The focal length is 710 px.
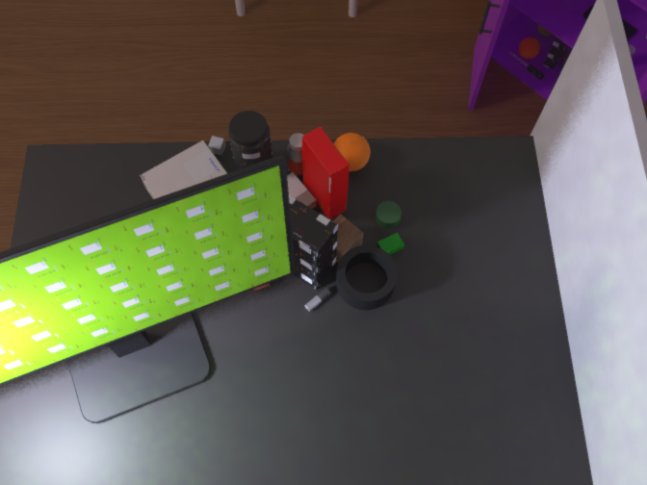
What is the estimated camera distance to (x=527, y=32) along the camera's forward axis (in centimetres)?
239.6

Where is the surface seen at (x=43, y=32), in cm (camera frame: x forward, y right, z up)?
(239.6, -93.4, 70.3)

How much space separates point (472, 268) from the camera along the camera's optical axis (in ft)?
4.218

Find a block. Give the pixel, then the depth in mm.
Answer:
[391, 243], 1288 mm

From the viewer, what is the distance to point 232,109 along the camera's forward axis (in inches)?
89.56

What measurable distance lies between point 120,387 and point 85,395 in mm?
58

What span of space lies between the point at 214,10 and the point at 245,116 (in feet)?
4.434

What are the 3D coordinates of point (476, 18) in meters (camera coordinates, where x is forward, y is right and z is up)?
(2.430, 0.522, 0.766)

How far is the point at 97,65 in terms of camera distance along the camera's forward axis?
2.341 m

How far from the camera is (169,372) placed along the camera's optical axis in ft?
3.926

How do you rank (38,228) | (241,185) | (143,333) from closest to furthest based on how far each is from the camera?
(241,185)
(143,333)
(38,228)

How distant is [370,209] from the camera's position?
4.377 ft

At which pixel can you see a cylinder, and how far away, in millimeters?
(388, 215), 1305 millimeters

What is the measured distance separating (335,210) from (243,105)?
3.558 ft

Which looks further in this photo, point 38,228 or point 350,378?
point 38,228

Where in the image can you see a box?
(324, 172)

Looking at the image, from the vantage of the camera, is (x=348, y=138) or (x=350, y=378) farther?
(x=348, y=138)

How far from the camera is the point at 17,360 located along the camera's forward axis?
40.44 inches

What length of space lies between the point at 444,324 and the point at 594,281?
0.867 ft

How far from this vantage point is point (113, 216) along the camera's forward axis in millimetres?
799
